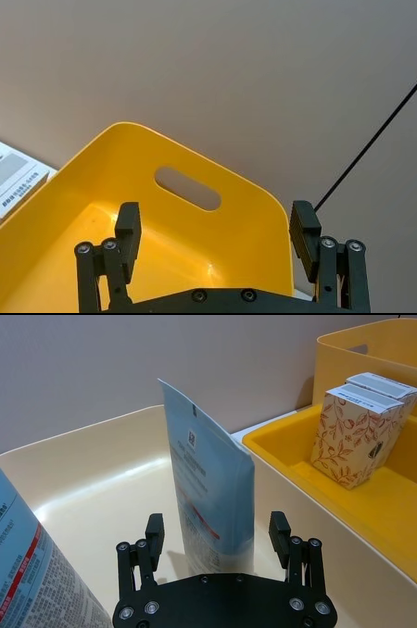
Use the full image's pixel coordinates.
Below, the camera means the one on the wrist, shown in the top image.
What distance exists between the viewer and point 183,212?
416 mm

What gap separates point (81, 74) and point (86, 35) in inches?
1.71

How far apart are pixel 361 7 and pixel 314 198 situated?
7.97 inches

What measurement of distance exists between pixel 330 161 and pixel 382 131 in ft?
0.190

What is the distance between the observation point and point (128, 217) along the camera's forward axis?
0.163 metres

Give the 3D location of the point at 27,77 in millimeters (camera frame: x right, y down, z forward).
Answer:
(-203, -89, 395)

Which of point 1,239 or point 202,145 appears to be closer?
point 1,239

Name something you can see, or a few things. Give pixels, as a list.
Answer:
- black cable (412, 92)

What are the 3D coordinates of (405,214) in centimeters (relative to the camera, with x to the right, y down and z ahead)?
(21.3, 6.2, 40.3)

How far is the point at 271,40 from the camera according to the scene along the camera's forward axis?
1.110ft

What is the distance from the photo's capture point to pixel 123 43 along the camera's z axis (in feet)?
1.182

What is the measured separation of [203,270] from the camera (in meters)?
0.426

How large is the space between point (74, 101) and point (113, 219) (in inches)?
5.55

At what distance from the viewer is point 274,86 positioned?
0.359 meters

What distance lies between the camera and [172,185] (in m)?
0.416

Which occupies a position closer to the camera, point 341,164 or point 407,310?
point 341,164

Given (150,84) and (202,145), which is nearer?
(150,84)

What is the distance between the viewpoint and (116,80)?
380mm
